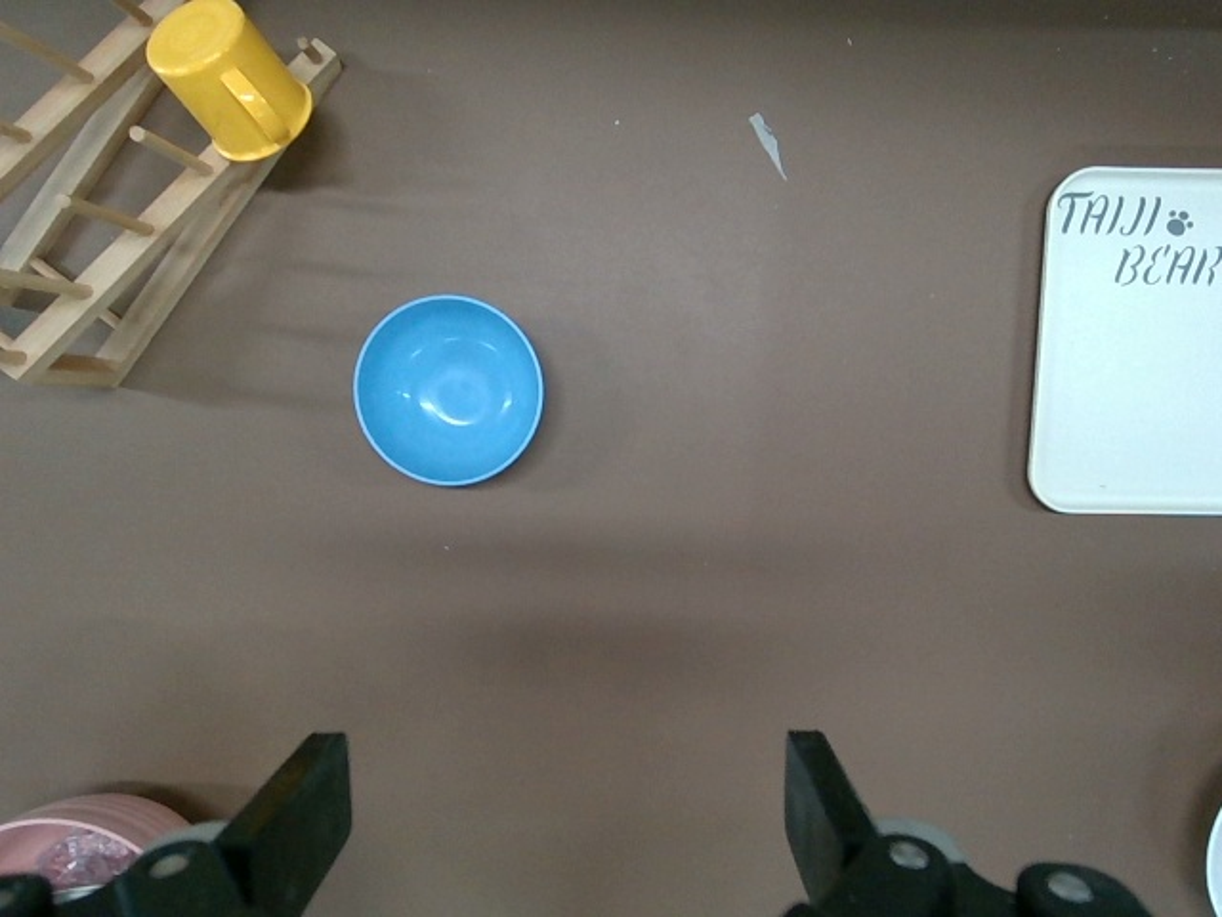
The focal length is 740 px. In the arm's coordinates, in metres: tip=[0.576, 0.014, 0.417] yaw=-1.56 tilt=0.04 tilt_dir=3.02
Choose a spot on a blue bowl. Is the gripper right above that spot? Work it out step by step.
Blue bowl: at (447, 386)
Spot straight below the gripper: (607, 476)
Offset right in the image ≈ -0.119 m
Offset up in the image ≈ 0.072 m
Image right, in the arm's axes = (cos(yaw), sin(yaw)) = (cos(-1.56), sin(-1.56)) = (0.011, -1.000)
Image up, in the arm's axes = (-sin(yaw), cos(yaw)) = (1.000, 0.011)
Move = offset right × image right + offset up × image up = -0.119 × (0.011, -1.000) + 0.072 × (1.000, 0.011) = (0.071, 0.120) m
Target = tip + move = (0.576, 0.014) + (0.071, 0.120) = (0.647, 0.134) m
Length of the move = √(0.071² + 0.120²) = 0.139 m
Lined up (within 0.02 m)? 0.139 ≥ 0.02, so no
